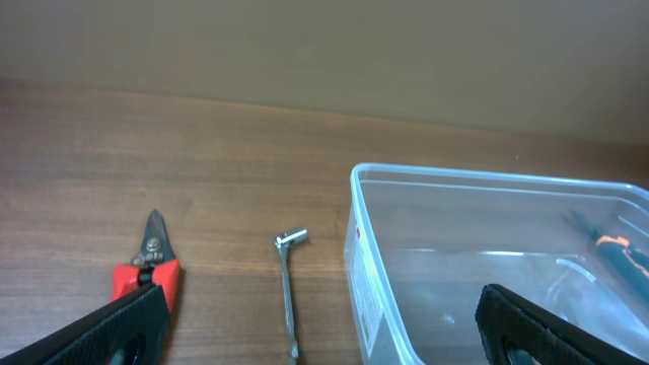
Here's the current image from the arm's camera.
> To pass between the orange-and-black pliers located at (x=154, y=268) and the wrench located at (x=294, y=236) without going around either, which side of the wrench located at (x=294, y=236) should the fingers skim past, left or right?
left
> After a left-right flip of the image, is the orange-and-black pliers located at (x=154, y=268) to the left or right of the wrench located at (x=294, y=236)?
right
